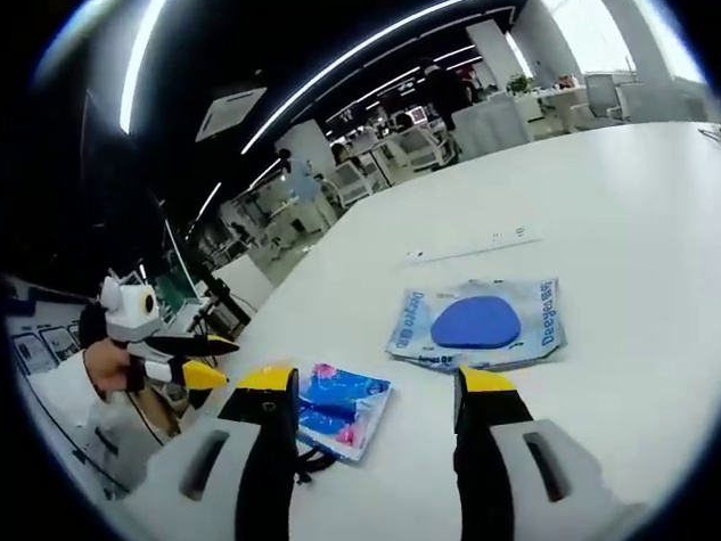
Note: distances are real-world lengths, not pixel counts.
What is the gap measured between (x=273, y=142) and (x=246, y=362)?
5.532 metres

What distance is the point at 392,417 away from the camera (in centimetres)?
23.0

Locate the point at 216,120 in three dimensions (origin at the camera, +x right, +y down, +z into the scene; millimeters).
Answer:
(-1956, -1978, 2326)

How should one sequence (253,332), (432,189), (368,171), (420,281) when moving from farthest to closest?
1. (368,171)
2. (432,189)
3. (253,332)
4. (420,281)

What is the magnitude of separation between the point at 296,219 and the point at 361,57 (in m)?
3.656

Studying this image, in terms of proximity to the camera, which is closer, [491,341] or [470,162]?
[491,341]

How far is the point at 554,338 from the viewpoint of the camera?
17.0cm

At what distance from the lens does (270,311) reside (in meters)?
0.656

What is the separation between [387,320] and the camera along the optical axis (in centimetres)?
36.8

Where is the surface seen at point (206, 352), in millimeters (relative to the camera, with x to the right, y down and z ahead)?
(-204, 110, 258)

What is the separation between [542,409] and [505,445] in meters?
0.179

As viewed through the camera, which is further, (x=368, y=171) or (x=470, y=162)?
(x=368, y=171)

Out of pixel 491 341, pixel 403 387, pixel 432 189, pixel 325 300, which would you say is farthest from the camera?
pixel 432 189

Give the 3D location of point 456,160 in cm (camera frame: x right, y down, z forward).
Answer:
(115.2, -133.8, 253.6)

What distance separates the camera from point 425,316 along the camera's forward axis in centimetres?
31.2

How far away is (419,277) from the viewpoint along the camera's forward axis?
0.411 m

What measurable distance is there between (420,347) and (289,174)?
3.735 meters

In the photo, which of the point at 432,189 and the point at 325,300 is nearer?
the point at 325,300

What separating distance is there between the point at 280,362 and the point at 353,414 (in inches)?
10.03

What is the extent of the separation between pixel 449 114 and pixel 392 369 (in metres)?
2.482

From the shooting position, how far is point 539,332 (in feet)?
0.631

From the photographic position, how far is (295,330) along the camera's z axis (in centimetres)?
49.6

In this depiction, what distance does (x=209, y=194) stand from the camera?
4.510 metres
